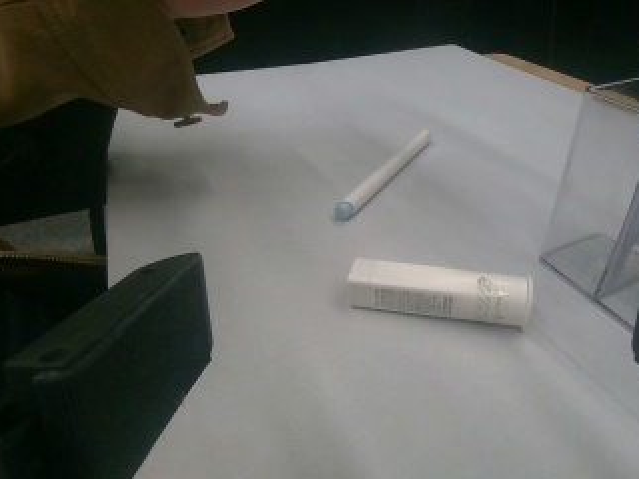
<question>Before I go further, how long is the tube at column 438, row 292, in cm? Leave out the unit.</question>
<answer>8.8</answer>
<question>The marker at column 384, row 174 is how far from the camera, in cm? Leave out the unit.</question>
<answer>32.5</answer>
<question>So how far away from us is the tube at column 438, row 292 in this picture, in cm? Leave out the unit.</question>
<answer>20.8</answer>
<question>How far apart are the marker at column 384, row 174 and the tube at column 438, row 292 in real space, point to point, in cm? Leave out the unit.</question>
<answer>14.0</answer>
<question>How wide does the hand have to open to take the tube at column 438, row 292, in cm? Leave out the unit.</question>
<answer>2.5</answer>
